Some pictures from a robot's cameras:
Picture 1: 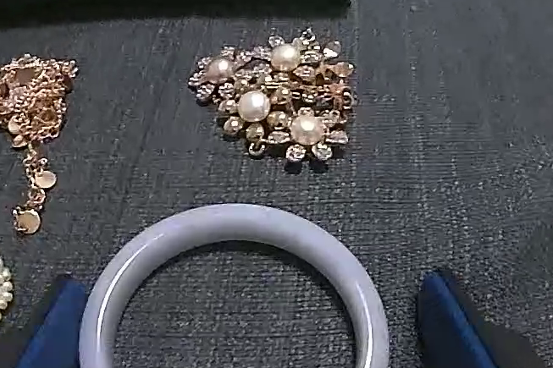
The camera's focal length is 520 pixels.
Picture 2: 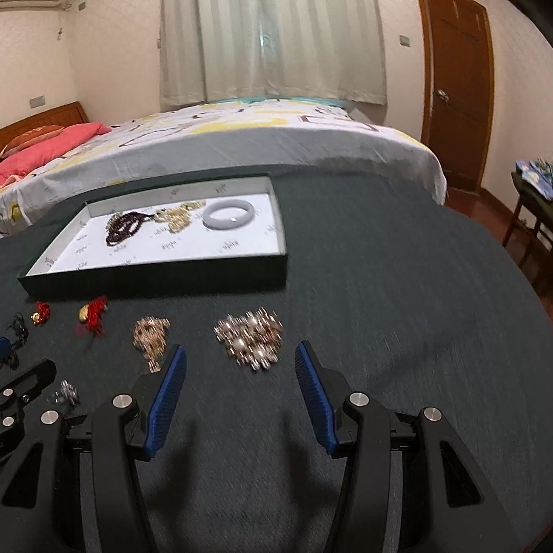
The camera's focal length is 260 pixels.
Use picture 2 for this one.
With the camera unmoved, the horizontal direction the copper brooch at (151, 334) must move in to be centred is right.
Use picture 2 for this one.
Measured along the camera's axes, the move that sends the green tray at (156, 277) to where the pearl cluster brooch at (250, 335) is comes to 8.4 cm to the right, 4.5 cm down and 4.5 cm back.
